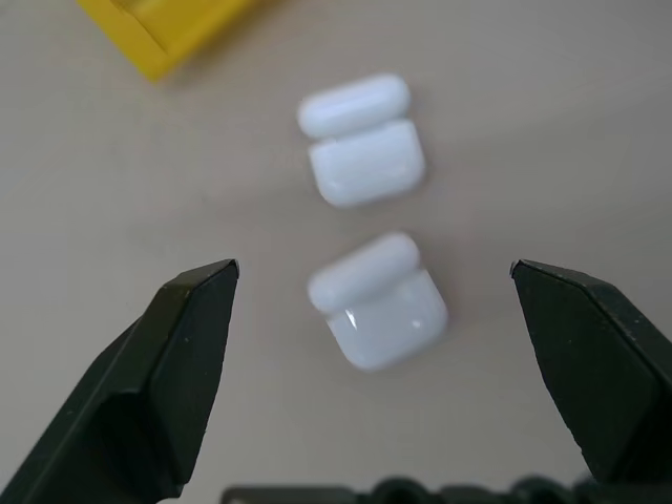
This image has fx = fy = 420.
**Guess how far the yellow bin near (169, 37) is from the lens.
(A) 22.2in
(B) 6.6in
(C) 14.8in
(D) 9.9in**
(B) 6.6in

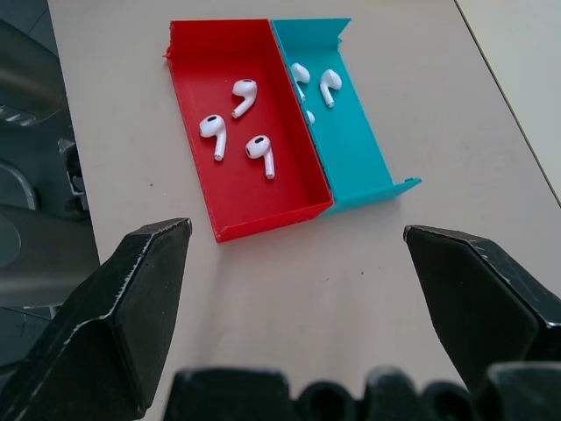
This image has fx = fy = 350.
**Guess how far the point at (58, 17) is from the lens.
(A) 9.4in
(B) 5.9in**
(A) 9.4in

